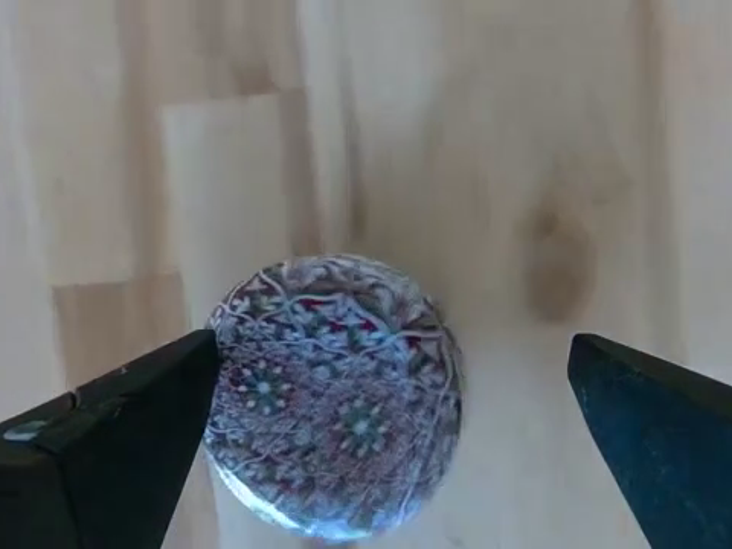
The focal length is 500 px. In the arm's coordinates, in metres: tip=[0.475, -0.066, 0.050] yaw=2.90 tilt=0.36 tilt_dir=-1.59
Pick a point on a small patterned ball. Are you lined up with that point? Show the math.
Small patterned ball: pixel (336, 398)
Spot straight below the gripper: (397, 365)
Gap right in the image: about -0.012 m
Gap up in the image: about -0.005 m
Image right, in the arm's axes = (cos(yaw), sin(yaw)) = (cos(2.90), sin(2.90)) = (-0.971, 0.239)
Image up, in the arm's axes = (-sin(yaw), cos(yaw)) = (-0.239, -0.971)
Move = gap right * image right + gap up * image up = -0.012 * (-0.971, 0.239) + (-0.005) * (-0.239, -0.971) = (0.013, 0.002) m
Goal = tip + move = (0.475, -0.066) + (0.013, 0.002) = (0.488, -0.064) m
Distance to move = sqrt(0.013^2 + 0.002^2) = 0.013 m
Lined up (within 0.02 m)? 0.013 < 0.02, so yes
